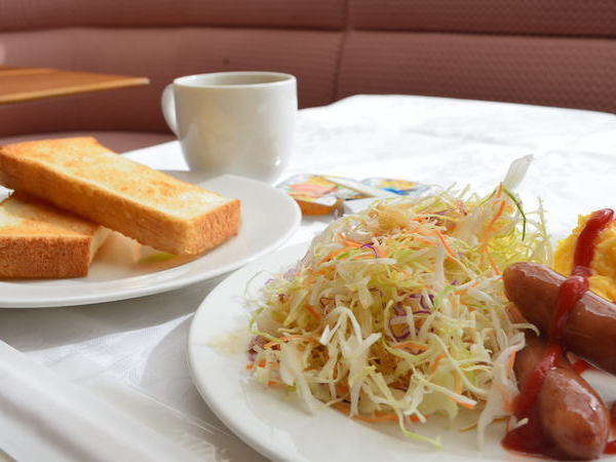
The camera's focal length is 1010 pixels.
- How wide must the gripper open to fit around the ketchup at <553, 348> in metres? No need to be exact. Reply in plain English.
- It measures about 0.02m.
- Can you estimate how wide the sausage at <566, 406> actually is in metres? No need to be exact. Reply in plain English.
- Probably around 0.02m.
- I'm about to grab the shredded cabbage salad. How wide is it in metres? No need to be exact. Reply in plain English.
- roughly 0.11m
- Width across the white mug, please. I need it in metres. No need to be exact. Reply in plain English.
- 0.09m or so.
